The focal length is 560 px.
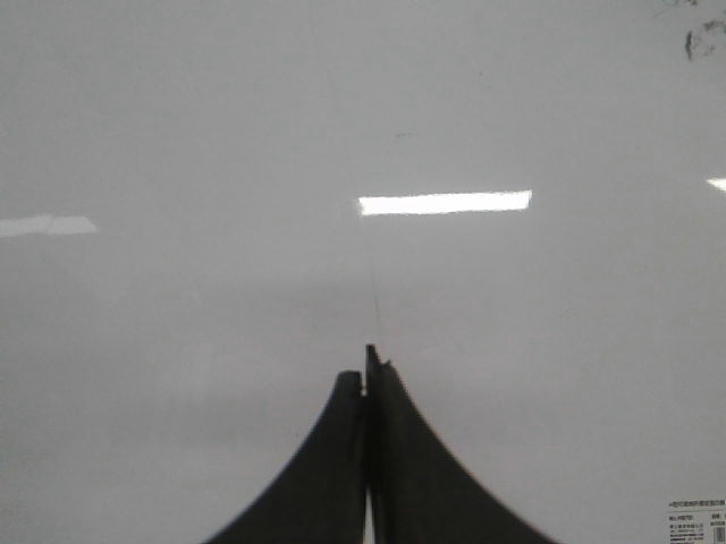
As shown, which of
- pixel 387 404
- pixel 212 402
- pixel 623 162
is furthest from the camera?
pixel 212 402

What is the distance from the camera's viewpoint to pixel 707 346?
1.014 ft

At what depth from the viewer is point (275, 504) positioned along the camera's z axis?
6.9 centimetres

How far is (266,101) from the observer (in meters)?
0.318

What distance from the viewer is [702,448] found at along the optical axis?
1.026 feet

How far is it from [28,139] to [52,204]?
1.59 inches

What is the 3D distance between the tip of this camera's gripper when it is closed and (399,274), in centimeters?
20.3

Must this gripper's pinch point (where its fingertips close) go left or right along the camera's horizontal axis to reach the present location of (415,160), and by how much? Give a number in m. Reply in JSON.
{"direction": "right", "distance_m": 0.029}

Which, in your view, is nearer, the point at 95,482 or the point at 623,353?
the point at 623,353

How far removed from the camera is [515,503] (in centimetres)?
32.0

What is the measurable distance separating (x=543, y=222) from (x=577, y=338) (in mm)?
67

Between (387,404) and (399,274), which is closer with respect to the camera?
(387,404)

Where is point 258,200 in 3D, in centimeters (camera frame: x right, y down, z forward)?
(-5.8, -3.4, 32.1)

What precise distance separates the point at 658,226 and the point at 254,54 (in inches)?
9.57

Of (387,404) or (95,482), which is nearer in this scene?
(387,404)

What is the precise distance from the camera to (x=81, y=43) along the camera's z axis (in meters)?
0.326

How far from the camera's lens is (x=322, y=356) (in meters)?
0.322

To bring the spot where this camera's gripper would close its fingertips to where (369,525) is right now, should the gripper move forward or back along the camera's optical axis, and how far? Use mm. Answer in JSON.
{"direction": "back", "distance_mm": 23}

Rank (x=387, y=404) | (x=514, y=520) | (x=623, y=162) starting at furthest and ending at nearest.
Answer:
(x=623, y=162)
(x=387, y=404)
(x=514, y=520)

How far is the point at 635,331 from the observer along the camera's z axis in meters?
0.311

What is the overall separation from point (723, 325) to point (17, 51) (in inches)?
16.92

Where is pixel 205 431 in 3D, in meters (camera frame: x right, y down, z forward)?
(-0.090, 0.101, 0.330)

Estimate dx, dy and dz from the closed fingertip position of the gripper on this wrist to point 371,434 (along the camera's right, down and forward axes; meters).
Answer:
(-0.001, -0.004, -0.027)

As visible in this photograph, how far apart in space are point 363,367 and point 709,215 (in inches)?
8.14

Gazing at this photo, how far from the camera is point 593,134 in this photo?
30.7 centimetres

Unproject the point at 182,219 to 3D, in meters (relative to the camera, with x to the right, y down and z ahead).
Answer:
(-0.103, -0.023, 0.325)

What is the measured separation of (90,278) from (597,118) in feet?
0.991
